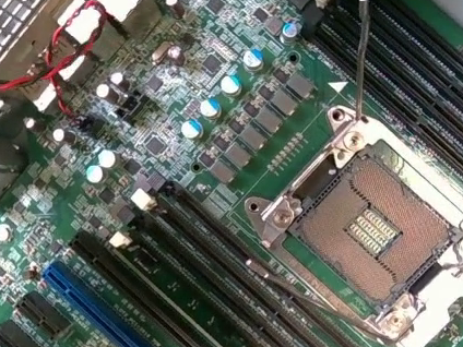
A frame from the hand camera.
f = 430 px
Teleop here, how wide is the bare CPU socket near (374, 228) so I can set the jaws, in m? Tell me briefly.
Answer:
The width of the bare CPU socket near (374, 228) is 0.058 m.
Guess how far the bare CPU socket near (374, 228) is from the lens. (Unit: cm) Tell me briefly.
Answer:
From the viewpoint of this photo, the bare CPU socket near (374, 228) is 19.6 cm away.
